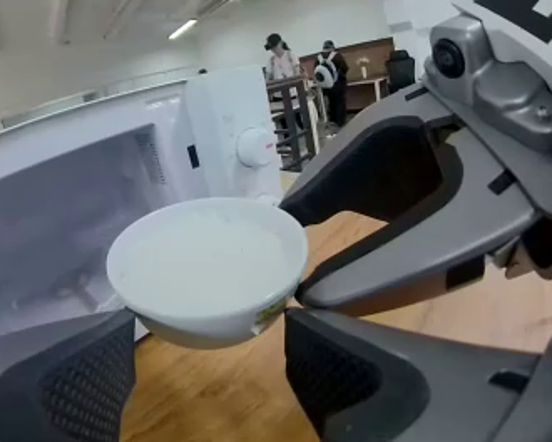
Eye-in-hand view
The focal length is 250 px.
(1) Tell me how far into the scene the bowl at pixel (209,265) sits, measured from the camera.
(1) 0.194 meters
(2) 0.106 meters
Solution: 2
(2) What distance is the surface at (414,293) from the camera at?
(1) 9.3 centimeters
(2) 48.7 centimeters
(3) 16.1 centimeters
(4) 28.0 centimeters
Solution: 1
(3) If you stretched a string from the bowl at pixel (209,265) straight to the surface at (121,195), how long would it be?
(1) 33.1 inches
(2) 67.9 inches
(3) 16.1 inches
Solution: 3
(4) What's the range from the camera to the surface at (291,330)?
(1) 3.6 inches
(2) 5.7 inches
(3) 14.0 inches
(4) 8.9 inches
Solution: 1
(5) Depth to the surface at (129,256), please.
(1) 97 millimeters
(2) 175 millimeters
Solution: 1
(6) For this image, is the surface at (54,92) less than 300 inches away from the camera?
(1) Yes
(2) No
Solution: 1
